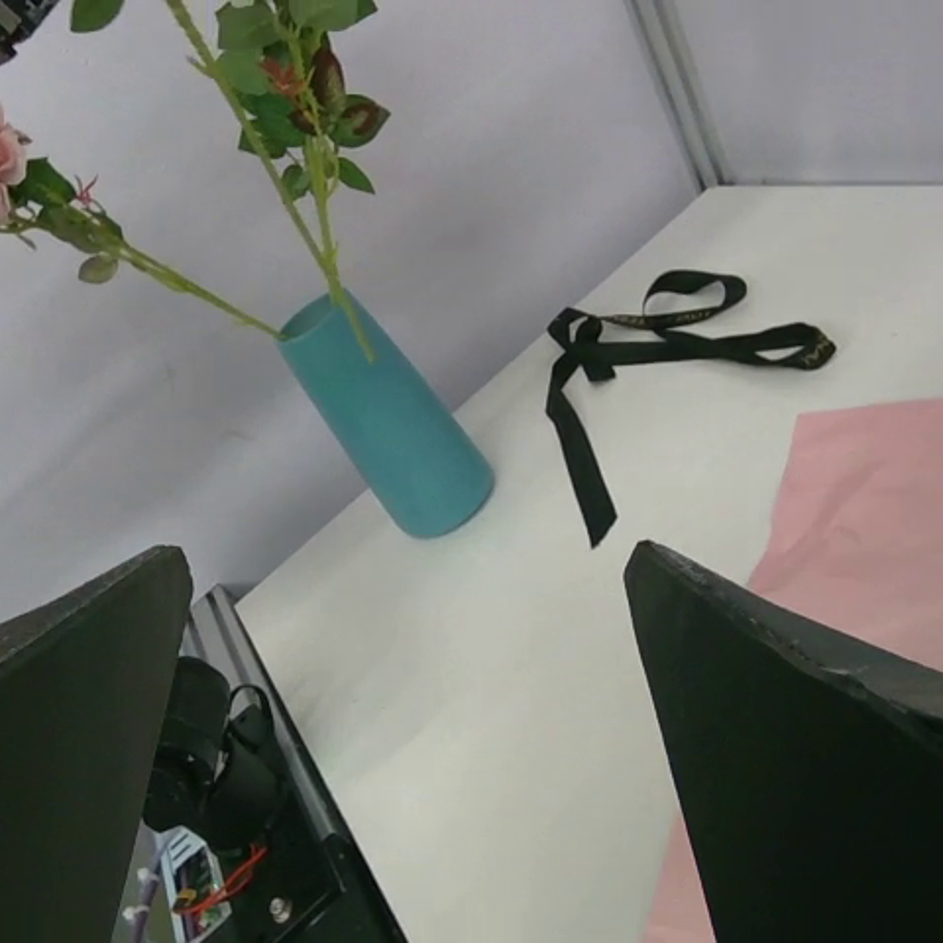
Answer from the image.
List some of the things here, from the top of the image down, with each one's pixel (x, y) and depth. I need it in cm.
black ribbon: [800, 346]; 58.7 cm
teal vase: [423, 468]; 63.0 cm

